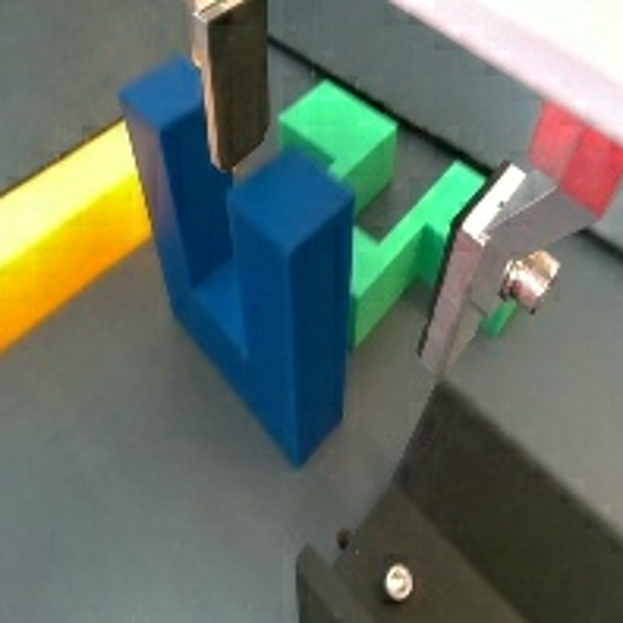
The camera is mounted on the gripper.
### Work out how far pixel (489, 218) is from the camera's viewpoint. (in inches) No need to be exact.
4in.

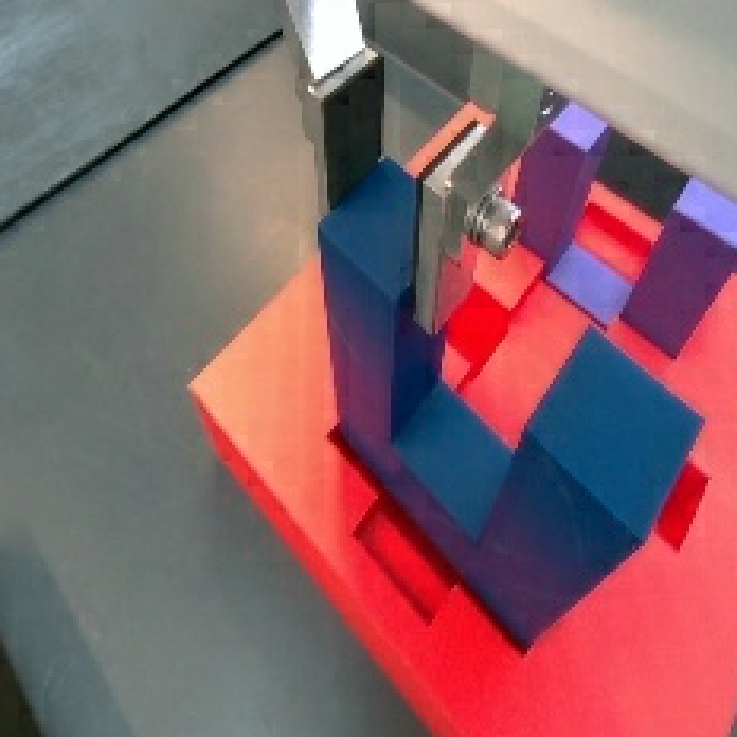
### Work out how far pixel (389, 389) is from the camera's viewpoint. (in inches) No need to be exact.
6in.

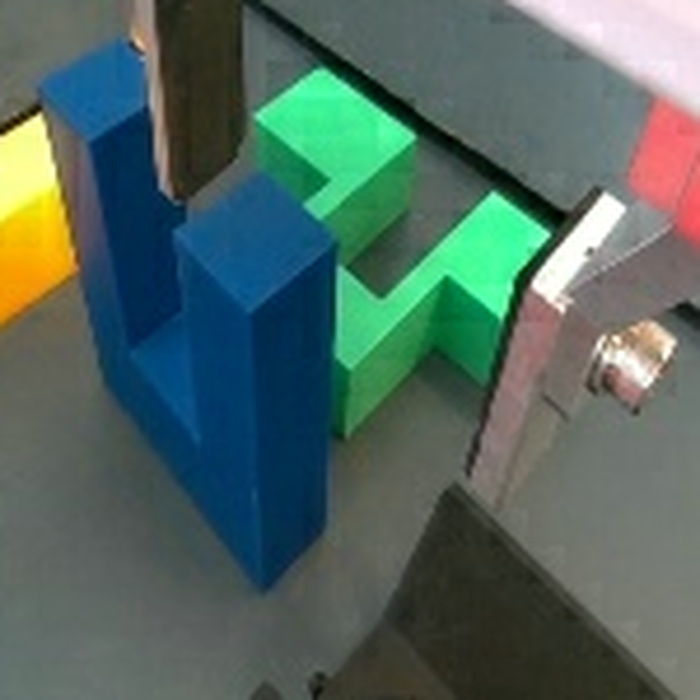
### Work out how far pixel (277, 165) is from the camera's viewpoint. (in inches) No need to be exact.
13in.

